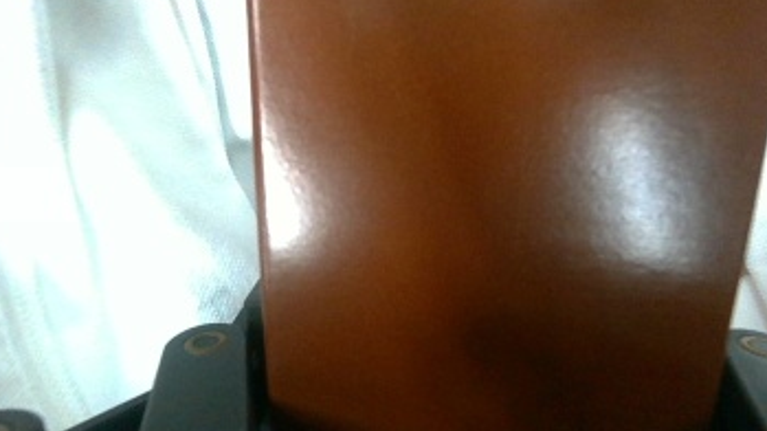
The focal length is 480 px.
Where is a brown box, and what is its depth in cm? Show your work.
Pixel: (510, 227)
Opposite edges: (262, 237), (746, 237)
Apparent size = 746 - 262 = 484 px
True size ≈ 6.3 cm
Depth = focal length * true size / apparent size = 480 * 6.3 / 484 = 6.2 cm
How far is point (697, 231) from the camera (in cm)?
6.1
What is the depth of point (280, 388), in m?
0.070
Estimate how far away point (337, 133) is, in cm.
6.1
